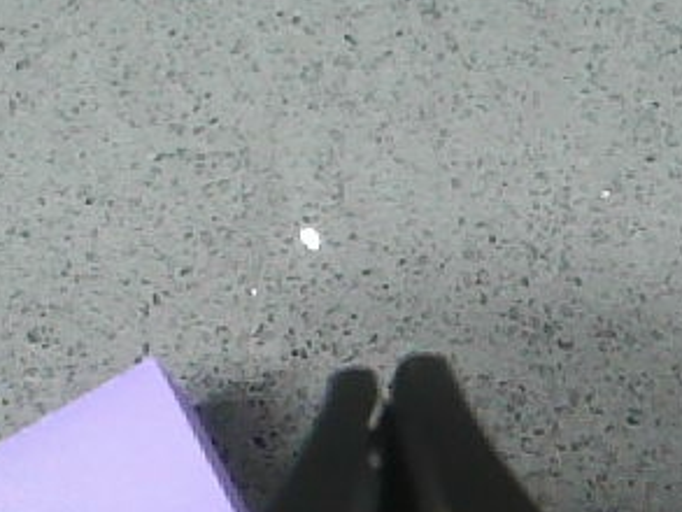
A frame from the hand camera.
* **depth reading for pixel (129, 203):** 32.2 centimetres
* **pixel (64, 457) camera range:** 24.1 centimetres
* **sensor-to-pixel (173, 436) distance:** 24.2 centimetres
